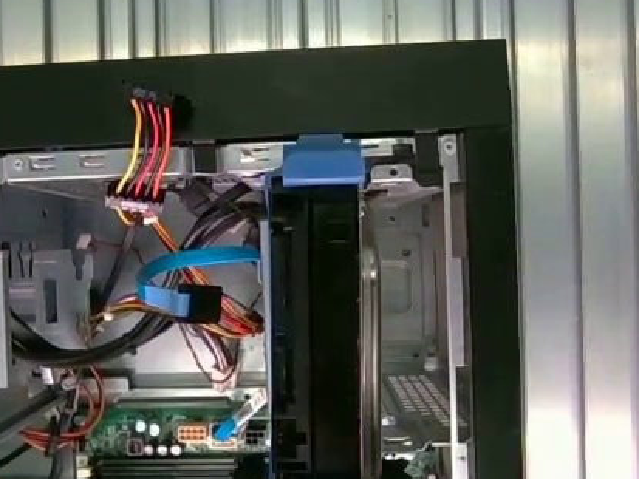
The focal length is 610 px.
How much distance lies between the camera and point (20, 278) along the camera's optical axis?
0.404m

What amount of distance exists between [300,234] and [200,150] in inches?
5.24

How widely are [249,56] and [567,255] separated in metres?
0.278

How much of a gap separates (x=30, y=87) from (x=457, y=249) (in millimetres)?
189

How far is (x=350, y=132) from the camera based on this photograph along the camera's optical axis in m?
0.250

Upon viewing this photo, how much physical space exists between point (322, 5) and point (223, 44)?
0.242ft

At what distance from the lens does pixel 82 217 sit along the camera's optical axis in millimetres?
411

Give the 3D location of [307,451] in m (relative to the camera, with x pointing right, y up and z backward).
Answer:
(-0.003, -0.046, -0.132)

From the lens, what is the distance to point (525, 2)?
427 millimetres

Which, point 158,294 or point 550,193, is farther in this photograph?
point 550,193

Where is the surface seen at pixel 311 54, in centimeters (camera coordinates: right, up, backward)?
(-0.3, 7.5, -24.9)

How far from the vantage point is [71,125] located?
0.248 meters

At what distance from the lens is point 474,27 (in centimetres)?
42.7

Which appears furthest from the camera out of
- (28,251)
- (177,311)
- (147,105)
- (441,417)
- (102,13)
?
(102,13)

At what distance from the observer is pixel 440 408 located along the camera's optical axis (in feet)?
1.045

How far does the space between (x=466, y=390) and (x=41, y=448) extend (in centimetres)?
26.9

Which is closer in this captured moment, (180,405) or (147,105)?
(147,105)

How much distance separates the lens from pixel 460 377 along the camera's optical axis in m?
0.254

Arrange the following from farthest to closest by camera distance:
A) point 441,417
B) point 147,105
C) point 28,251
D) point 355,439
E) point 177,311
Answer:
point 28,251 → point 441,417 → point 147,105 → point 177,311 → point 355,439

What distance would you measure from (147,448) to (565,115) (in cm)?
35.8

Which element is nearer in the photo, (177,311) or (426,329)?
(177,311)

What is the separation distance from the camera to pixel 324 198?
5.31 inches

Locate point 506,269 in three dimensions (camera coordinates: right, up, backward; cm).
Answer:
(7.5, -1.2, -25.0)
